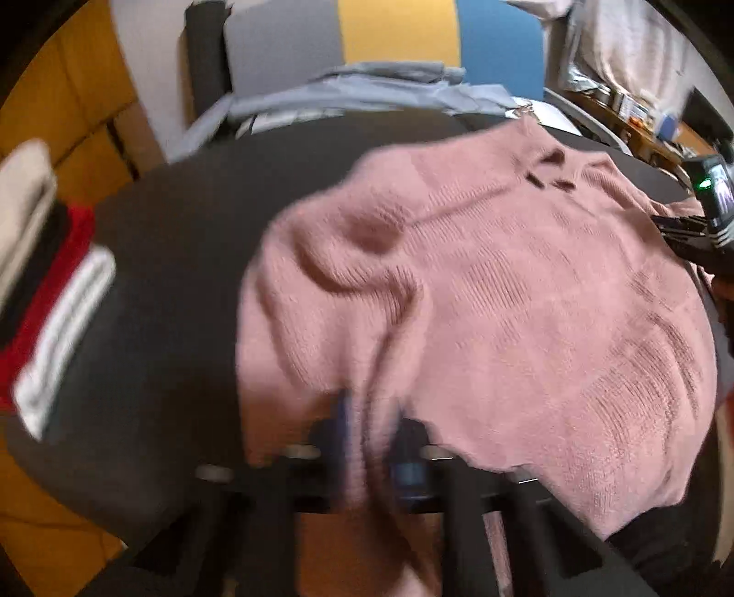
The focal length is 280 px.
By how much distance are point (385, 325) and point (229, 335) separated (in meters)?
0.10

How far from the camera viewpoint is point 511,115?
55.6 centimetres

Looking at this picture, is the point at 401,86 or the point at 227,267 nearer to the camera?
the point at 227,267

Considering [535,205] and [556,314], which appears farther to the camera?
[535,205]

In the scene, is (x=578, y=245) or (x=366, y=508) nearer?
(x=366, y=508)

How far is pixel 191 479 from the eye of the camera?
12.6cm

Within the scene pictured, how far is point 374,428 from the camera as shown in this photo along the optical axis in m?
0.12

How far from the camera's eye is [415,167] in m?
0.19

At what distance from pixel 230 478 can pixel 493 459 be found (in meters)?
0.13

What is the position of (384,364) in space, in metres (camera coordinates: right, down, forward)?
(0.009, 0.022, 0.140)

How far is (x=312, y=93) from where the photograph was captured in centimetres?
55.1

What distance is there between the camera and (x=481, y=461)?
12.7cm

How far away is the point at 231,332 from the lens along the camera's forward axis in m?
0.17

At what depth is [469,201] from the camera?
19.4 centimetres

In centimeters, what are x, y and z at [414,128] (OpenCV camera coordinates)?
(6.7, -26.4, 31.6)

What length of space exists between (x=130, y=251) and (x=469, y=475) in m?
0.37

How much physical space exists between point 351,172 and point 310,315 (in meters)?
0.18
